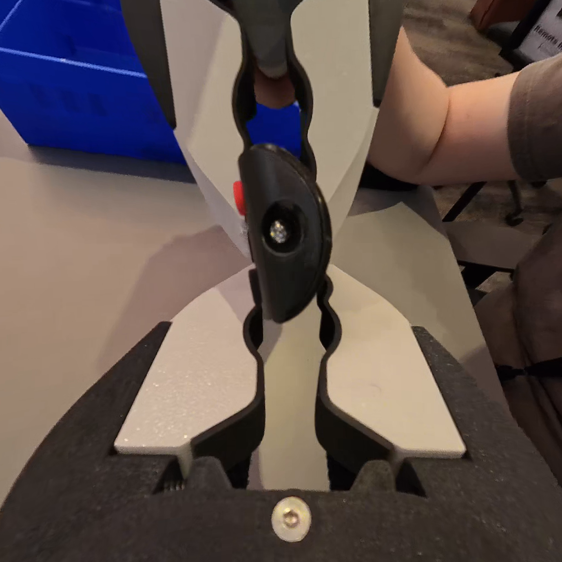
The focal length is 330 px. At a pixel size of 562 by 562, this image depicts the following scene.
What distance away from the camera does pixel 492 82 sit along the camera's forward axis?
32.4 centimetres

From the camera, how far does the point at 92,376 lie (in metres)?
0.259

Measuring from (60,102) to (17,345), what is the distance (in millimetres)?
217

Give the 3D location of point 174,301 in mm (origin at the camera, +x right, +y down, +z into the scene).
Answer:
(-95, 19, 301)

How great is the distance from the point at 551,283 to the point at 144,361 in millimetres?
399

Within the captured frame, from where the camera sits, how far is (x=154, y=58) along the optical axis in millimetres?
117

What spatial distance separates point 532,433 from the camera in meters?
0.354

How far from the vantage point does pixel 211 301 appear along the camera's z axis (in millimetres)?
104

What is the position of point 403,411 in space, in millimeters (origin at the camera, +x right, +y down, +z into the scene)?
(26, 28, 69)

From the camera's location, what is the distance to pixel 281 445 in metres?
0.255

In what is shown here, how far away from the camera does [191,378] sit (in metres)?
0.077

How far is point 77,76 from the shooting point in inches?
11.28

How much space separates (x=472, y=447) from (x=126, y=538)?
0.201ft

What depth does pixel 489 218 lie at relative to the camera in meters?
1.528

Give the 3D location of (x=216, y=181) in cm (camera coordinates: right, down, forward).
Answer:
(-2.3, -3.5, 12.0)

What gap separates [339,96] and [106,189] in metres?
0.308
